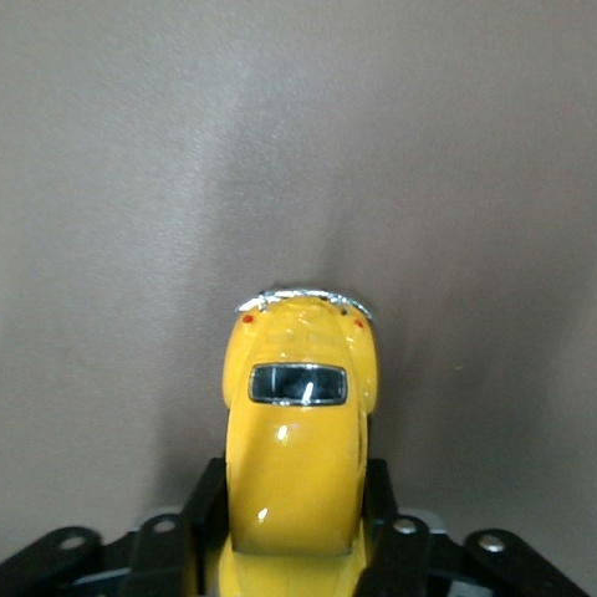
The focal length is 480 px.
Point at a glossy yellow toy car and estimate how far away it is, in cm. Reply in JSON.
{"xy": [300, 363], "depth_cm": 13.2}
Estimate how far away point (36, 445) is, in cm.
15.9
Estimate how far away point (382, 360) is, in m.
0.159
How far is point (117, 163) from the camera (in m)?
0.147
